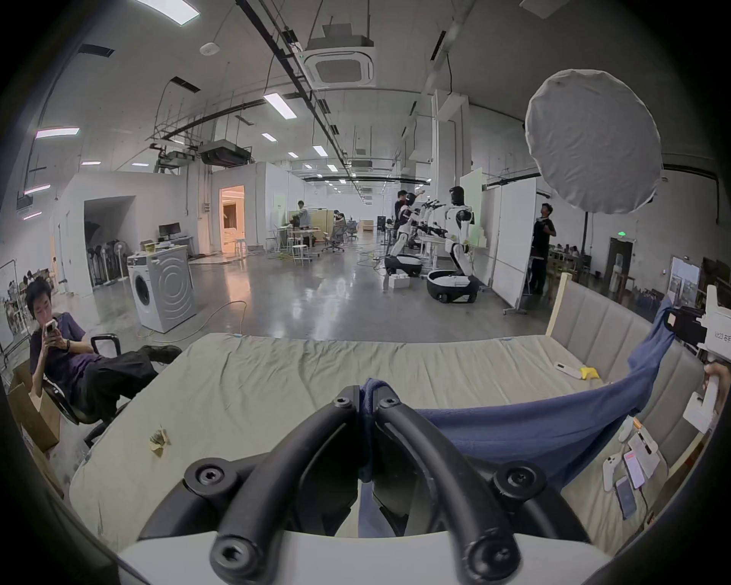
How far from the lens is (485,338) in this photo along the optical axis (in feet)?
6.53

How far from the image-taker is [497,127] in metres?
4.57

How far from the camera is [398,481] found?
64mm

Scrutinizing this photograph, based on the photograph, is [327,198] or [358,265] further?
[327,198]

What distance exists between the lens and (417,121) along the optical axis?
5051 millimetres

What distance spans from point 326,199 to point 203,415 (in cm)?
698.1

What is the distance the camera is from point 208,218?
5.61 metres

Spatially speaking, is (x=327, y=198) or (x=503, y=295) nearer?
(x=503, y=295)

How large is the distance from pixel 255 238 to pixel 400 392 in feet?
22.13

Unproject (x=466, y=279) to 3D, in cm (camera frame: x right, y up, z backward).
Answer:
(138.2, 18.8, -275.9)

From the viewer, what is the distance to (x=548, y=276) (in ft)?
11.04

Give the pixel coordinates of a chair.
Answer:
[63, 403]

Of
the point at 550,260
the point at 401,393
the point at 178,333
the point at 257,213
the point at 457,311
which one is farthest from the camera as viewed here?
the point at 257,213

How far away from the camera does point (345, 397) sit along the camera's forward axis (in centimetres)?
9.3

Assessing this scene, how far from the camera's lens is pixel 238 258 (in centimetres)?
539.9

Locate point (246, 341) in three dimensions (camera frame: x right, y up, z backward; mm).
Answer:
(-589, -234, -950)

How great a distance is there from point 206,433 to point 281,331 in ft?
5.70

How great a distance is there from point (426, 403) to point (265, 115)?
737.0cm
